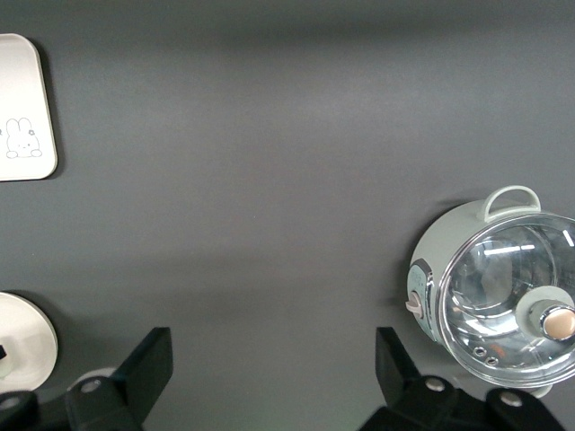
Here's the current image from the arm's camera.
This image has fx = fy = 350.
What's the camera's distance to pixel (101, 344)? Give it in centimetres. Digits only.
62.7

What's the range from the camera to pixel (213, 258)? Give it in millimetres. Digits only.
591

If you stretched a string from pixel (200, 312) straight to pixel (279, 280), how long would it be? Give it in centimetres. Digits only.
15.2

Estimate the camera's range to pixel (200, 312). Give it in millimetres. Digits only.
610

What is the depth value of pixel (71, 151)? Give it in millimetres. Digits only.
565

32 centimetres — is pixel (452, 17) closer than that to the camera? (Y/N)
N

